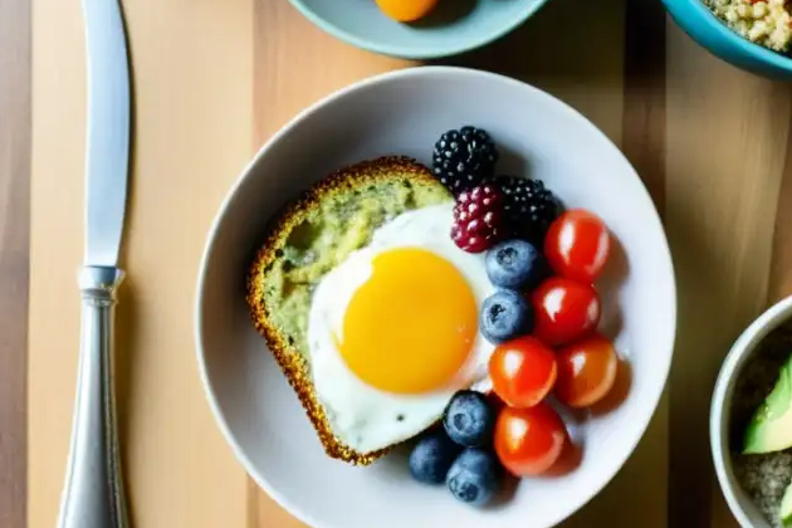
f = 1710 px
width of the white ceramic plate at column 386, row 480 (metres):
0.174
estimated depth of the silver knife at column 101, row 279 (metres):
0.614
